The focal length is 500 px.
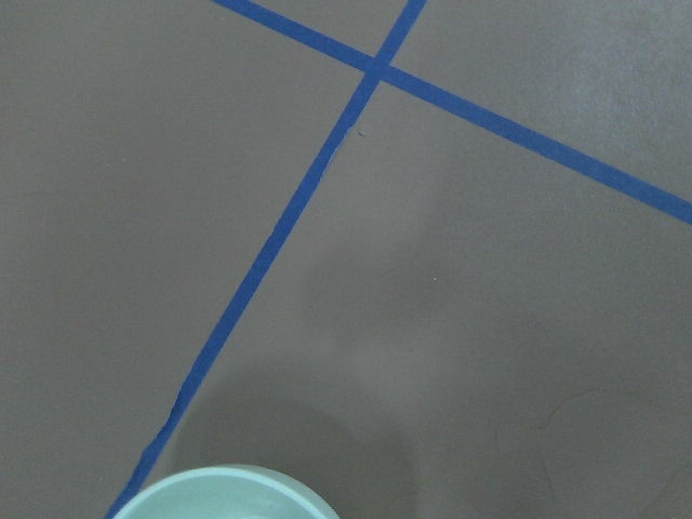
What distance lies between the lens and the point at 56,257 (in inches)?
12.17

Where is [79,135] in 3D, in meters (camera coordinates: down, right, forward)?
(-0.077, -0.169, 0.315)

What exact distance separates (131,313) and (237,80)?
0.153 m

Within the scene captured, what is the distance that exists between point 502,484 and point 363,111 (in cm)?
21.2

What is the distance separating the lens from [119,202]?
1.002 ft

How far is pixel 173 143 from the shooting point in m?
0.303

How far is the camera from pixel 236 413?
0.279 m

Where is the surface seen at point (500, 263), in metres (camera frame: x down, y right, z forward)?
(0.003, 0.081, 0.263)

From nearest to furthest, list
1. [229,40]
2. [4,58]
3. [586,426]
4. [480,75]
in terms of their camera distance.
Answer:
[586,426] < [480,75] < [229,40] < [4,58]

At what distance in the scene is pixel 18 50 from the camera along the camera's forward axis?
32.9 centimetres

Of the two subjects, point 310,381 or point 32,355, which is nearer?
point 310,381

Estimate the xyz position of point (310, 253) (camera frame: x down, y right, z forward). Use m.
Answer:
(-0.002, -0.020, 0.281)

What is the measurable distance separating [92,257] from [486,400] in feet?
0.799

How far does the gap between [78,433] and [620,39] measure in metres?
0.377

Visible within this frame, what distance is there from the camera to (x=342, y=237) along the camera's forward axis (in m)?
0.279

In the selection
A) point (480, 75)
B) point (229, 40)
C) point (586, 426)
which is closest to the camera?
point (586, 426)

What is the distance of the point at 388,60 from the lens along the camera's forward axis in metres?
0.286

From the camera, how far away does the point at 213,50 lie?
305 mm

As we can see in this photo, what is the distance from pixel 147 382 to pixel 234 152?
5.64 inches

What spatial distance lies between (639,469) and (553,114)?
0.185m

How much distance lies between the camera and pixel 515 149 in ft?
0.880

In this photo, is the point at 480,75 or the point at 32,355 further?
the point at 32,355
